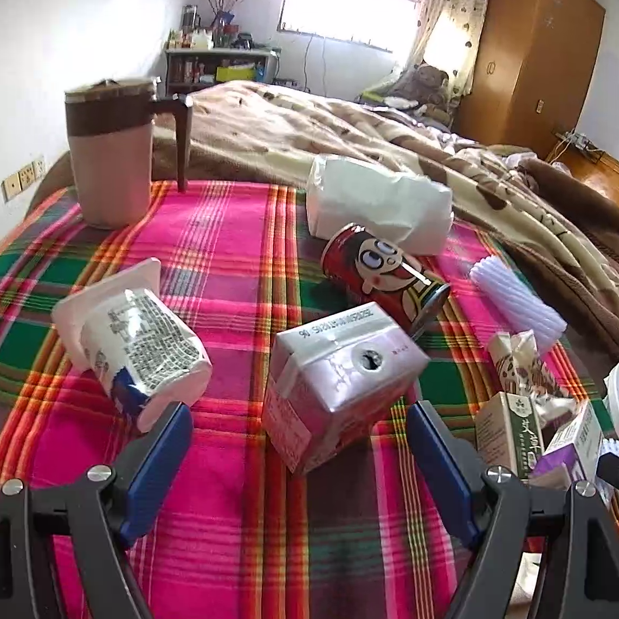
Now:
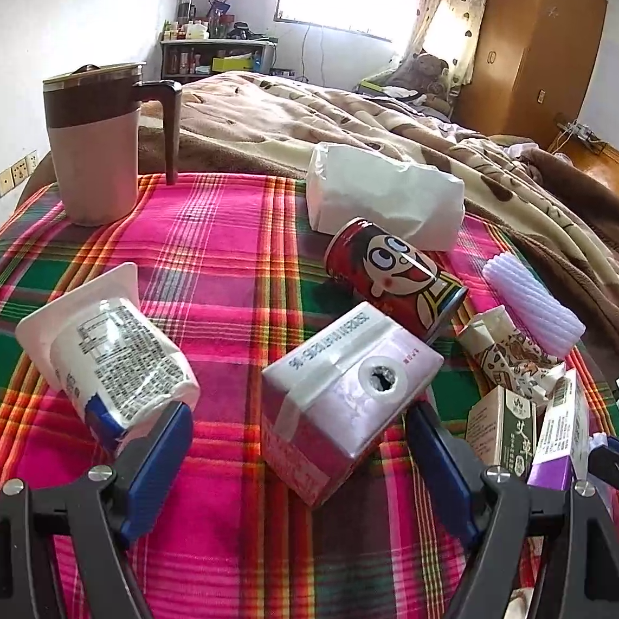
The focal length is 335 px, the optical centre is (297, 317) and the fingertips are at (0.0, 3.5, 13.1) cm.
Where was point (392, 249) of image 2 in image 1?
[381, 251]
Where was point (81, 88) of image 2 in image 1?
[100, 101]
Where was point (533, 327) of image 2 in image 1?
[516, 324]
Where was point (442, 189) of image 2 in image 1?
[432, 199]
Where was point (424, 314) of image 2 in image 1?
[408, 307]
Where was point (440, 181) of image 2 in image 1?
[430, 191]
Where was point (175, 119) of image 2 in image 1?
[187, 132]
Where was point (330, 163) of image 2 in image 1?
[328, 175]
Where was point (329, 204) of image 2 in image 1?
[326, 212]
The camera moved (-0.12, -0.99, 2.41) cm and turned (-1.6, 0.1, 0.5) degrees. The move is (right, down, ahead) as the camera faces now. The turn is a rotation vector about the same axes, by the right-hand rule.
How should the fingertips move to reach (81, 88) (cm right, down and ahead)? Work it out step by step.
Match in image 1: (100, 101)
Lens distortion: too large to triangulate
Estimated depth ≈ 15.6 cm
Right of the camera ≈ -15.3 cm
Down from the camera ≈ -16.2 cm
From the fingertips = (right, down, depth) − fingertips = (-15.3, -16.2, 15.6) − (0.0, 3.5, 13.1) = (-15.3, -19.7, 2.5) cm
Is that point where the fingertips would close? no
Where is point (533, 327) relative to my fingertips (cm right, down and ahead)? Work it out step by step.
Match in image 1: (516, 324)
Lens distortion: too large to triangulate
Estimated depth ≈ 22.2 cm
Right of the camera ≈ 19.1 cm
Down from the camera ≈ 0.8 cm
From the fingertips = (right, down, depth) − fingertips = (19.1, 0.8, 22.2) − (0.0, 3.5, 13.1) = (19.1, -2.7, 9.1) cm
Is that point where the fingertips would close? no
